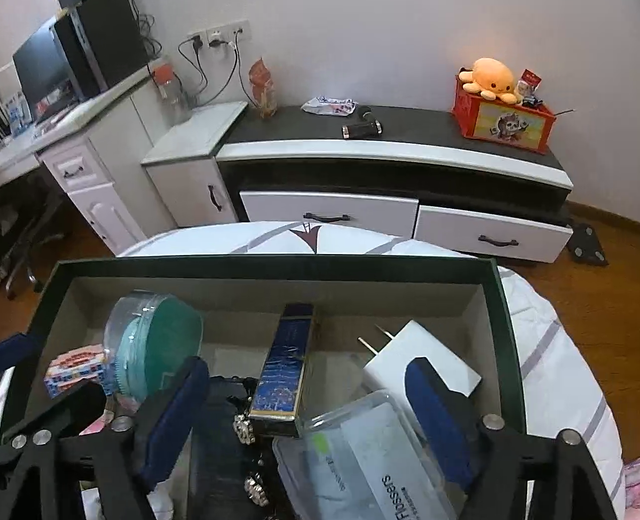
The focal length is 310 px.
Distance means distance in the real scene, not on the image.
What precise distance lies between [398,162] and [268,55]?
2.133ft

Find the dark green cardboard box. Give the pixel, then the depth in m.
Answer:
(260, 265), 0.155 m

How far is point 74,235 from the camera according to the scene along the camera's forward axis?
1.45m

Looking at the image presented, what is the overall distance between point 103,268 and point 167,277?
53 millimetres

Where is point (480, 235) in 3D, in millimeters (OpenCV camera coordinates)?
(546, -91, 944)

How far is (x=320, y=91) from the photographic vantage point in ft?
3.49

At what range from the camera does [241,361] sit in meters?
0.17

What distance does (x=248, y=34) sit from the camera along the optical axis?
88.9 cm

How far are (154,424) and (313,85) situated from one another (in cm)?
121.6

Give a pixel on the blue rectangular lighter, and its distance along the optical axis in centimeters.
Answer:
(284, 375), 12.6 centimeters

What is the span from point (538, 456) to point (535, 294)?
0.573 ft

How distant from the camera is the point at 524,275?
0.99 meters

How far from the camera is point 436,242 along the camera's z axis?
1.02 m

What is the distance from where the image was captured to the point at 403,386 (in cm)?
13.3

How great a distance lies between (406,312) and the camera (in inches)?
6.61

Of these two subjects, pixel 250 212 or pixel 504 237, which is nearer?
pixel 504 237

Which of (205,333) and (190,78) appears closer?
(205,333)

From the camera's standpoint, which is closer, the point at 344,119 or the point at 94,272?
the point at 94,272

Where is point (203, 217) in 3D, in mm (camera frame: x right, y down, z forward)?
(-462, -173, 1158)
